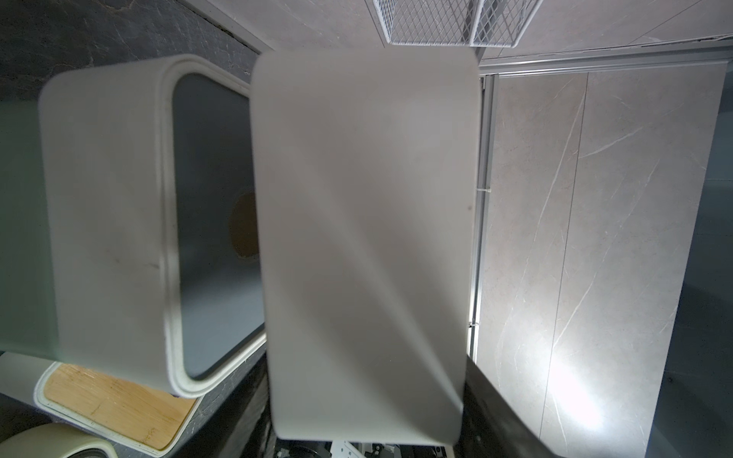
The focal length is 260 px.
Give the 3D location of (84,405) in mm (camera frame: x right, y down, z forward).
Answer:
(-241, 150, 219)

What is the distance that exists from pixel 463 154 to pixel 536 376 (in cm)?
92.7

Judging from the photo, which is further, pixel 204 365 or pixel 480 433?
pixel 204 365

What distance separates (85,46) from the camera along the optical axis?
0.251 meters

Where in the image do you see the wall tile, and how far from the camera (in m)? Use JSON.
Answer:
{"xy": [570, 368], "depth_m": 0.712}

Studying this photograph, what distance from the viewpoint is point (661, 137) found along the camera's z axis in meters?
0.583

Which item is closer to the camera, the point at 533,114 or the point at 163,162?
the point at 163,162

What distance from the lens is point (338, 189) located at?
0.070 meters

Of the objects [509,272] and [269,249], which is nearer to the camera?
[269,249]

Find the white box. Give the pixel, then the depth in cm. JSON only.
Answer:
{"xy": [357, 238], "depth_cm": 7.1}

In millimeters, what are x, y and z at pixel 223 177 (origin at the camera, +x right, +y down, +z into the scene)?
(-60, -16, 108)

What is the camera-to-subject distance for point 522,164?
2.178ft

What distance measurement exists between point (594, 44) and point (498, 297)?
0.598 meters

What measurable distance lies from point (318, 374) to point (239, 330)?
0.063 metres

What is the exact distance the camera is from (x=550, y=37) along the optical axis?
51.2 centimetres

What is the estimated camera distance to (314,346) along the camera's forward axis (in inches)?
2.99

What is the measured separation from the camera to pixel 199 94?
0.311ft

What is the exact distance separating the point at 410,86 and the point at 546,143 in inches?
29.16

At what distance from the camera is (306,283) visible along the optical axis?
0.073 m
